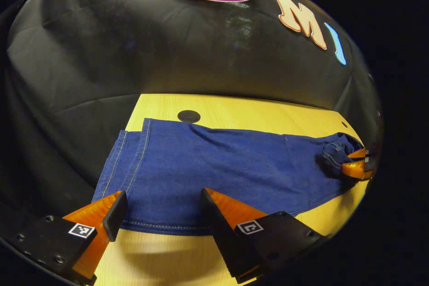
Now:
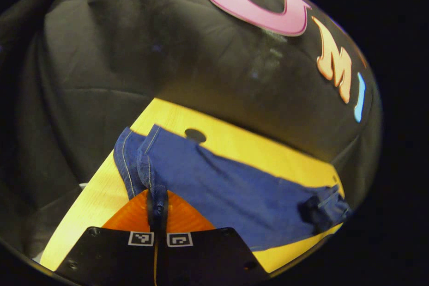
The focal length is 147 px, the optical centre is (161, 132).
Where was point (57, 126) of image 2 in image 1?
[62, 149]
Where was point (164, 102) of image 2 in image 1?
[151, 95]
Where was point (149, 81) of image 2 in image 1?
[130, 79]
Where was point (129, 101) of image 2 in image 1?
[118, 104]
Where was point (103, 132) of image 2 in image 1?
[107, 140]
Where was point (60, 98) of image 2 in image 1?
[54, 122]
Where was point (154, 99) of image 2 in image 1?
[141, 95]
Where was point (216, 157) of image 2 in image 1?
[212, 131]
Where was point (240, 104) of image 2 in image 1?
[223, 76]
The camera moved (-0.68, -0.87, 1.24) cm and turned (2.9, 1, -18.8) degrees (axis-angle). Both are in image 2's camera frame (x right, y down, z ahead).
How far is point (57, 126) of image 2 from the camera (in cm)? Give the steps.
In image 1: (62, 149)
Lens distortion: too large to triangulate
Depth ≈ 54.2 cm
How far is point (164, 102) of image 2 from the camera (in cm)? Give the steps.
In image 1: (151, 95)
Lens distortion: too large to triangulate
Depth ≈ 43.5 cm
